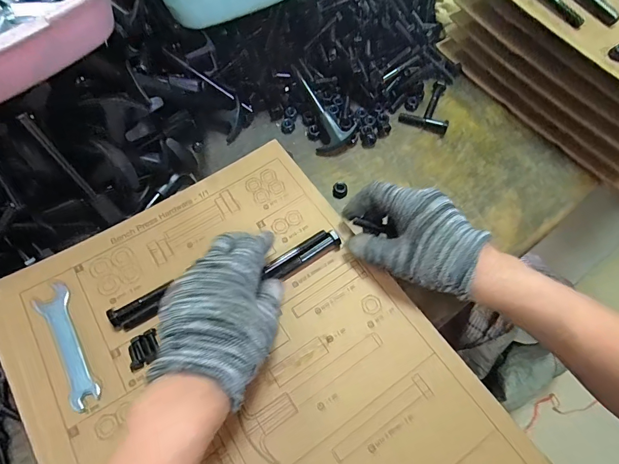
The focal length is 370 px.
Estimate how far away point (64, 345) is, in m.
0.306
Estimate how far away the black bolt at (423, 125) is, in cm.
45.5
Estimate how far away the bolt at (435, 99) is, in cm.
46.7
